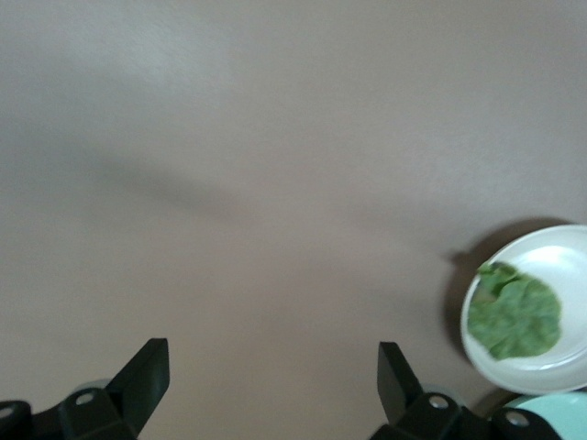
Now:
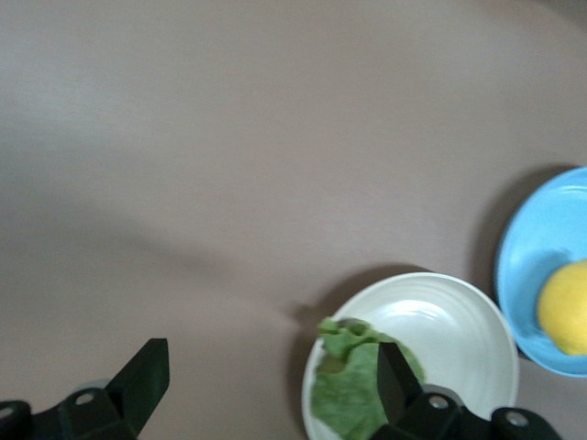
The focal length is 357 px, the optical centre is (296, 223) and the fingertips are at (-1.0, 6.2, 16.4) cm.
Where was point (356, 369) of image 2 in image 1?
[505, 300]
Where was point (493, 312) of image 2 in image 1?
out of view
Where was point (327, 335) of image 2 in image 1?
[485, 275]
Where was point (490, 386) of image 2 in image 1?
out of view
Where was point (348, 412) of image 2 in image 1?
[495, 331]
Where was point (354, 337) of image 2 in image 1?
[505, 277]
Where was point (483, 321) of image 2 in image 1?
out of view
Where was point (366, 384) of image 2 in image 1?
[512, 312]
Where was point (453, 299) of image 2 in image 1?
out of view
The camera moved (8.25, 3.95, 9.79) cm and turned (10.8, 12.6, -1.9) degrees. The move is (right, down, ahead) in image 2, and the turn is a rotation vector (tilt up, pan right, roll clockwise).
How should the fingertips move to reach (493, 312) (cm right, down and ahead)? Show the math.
Match in image 1: out of view, so can't triangulate
Estimated depth: about 30.8 cm
Right of the camera: about 17.2 cm
Down from the camera: about 7.7 cm
From the fingertips = (right, down, depth) - fingertips = (17.2, 7.7, 30.8) - (-1.0, 6.2, 16.4) = (18.2, 1.5, 14.4) cm
Between the fingers? no
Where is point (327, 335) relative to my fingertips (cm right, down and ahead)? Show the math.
Match in image 1: (485, 275)
Lens distortion: small
Without the rotation = (485, 275) rotated by (-10.8, -12.6, 1.9) degrees = (397, 344)
Shift in x = 397 - 327 = 70 px
Pixels from centre = 397 - 296 = 101 px
Depth = (focal length * move right - pixels from centre * move ahead) / shift = (357 * 8.25 - 101 * 9.79) / 70 = (2945.25 - 988.79) / 70 = 1956.46 / 70 = 27.9 cm
Right of the camera = (x - centre x) * depth / focal length = (327 - 296) * 27.9 / 357 = 2.4 cm
Down from the camera = (y - centre y) * depth / focal length = (335 - 223) * 27.9 / 357 = 8.8 cm
From the fingertips = (right, down, depth) - fingertips = (2.4, 8.8, 27.9) - (-1.0, 6.2, 16.4) = (3.4, 2.6, 11.5) cm
Between the fingers? no
